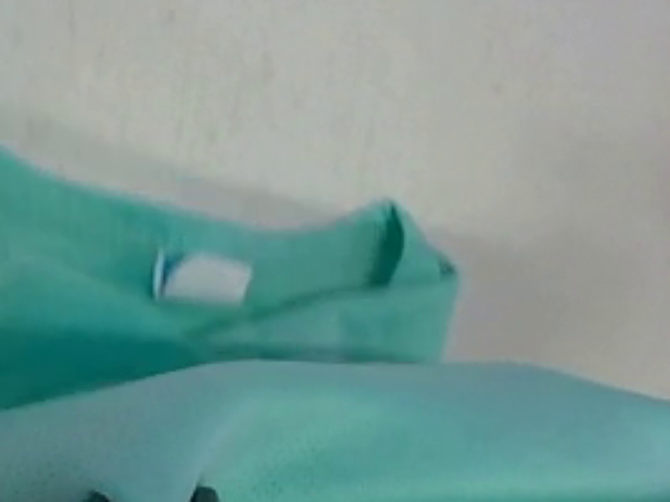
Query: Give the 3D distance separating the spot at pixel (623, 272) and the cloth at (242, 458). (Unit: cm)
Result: ~34.1 cm
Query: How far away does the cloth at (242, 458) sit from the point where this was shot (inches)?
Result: ~6.7 in
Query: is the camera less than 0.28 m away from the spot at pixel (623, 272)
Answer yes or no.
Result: No
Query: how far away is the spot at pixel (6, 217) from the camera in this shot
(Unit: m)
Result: ~0.251 m
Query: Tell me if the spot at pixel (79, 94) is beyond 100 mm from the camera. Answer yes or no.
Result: Yes
